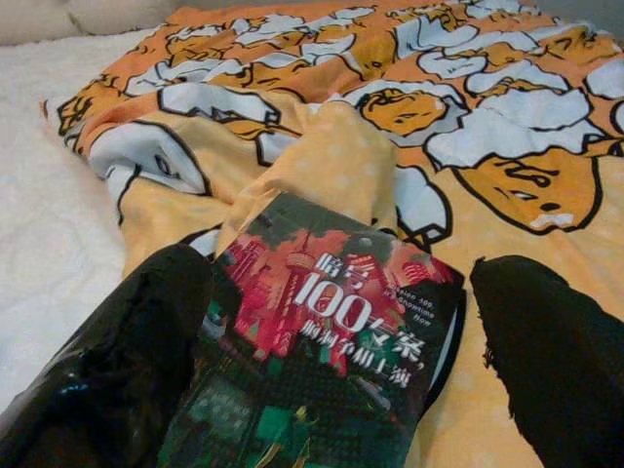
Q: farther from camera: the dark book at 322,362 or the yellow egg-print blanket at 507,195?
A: the yellow egg-print blanket
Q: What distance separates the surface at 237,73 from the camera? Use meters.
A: about 0.633m
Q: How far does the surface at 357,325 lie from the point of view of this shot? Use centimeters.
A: about 22.4cm
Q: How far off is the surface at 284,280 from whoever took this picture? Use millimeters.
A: about 240mm
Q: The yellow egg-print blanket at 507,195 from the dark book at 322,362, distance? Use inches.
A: about 9.3in
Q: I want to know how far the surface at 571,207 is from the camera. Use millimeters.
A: about 323mm
